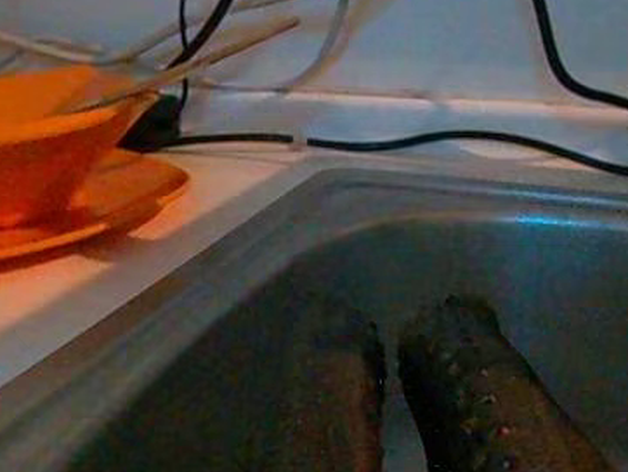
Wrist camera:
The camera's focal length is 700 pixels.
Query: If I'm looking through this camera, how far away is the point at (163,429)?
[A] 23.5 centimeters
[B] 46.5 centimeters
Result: A
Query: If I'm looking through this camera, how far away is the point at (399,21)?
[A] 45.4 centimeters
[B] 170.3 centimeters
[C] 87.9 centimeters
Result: A
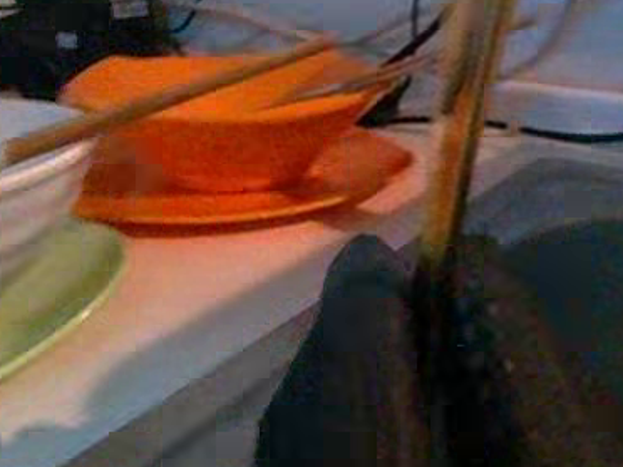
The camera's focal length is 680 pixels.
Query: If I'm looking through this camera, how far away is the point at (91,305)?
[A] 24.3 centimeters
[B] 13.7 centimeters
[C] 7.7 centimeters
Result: A
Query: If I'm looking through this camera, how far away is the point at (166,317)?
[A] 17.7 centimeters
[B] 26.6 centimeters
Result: B
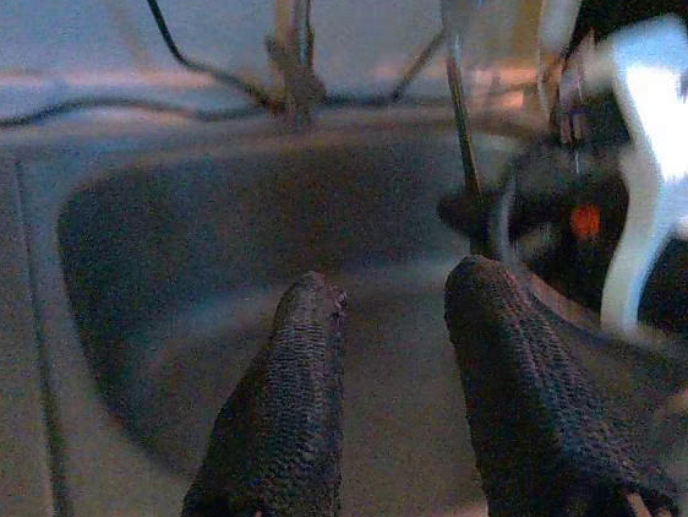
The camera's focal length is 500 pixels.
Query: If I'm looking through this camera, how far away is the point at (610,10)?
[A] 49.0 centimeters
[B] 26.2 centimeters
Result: A
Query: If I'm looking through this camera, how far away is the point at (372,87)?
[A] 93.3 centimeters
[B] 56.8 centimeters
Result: B
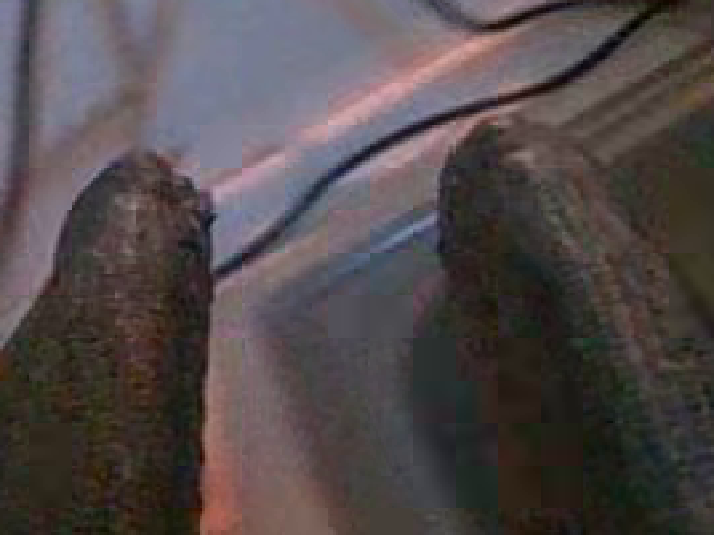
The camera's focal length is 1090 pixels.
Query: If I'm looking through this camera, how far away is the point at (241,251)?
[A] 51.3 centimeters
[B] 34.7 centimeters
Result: A
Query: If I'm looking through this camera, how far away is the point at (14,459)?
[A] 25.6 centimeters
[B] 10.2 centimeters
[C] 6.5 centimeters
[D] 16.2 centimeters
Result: C
